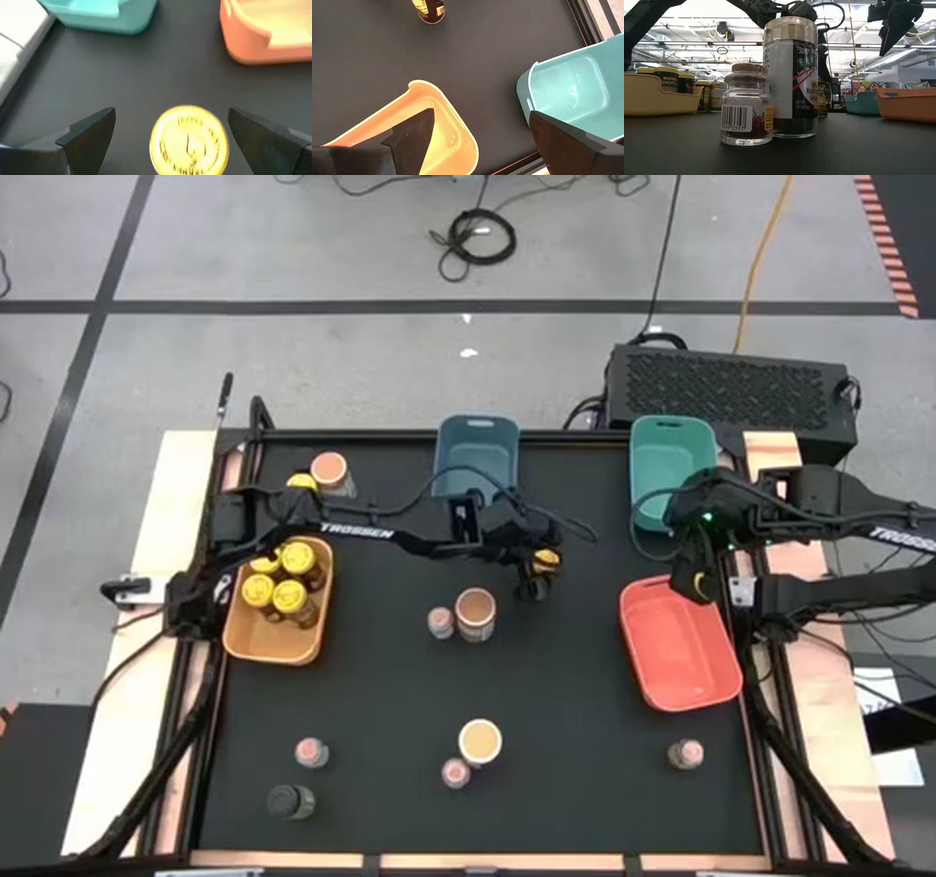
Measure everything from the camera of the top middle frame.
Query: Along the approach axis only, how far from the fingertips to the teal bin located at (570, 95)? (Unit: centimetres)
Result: 19.0
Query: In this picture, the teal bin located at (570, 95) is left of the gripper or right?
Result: right
